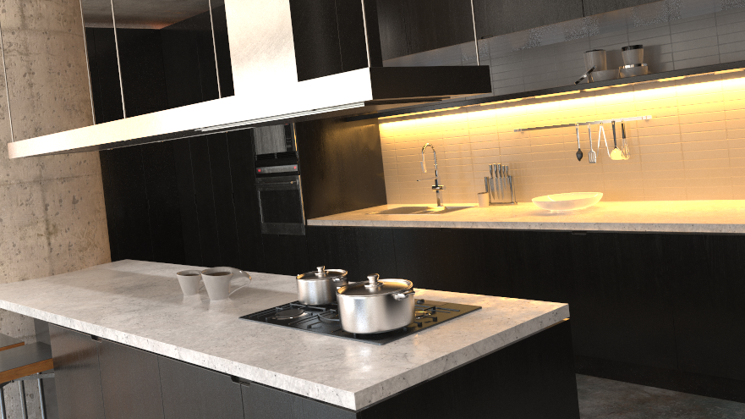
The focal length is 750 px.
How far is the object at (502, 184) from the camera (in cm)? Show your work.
Edge pixels: (499, 163), (499, 204)
True size ≈ 32.8 cm
Size in the image = 204 − 163 = 41 px
Depth = focal length × true size / size in the image = 750 × 32.8 / 41 = 600.0 cm
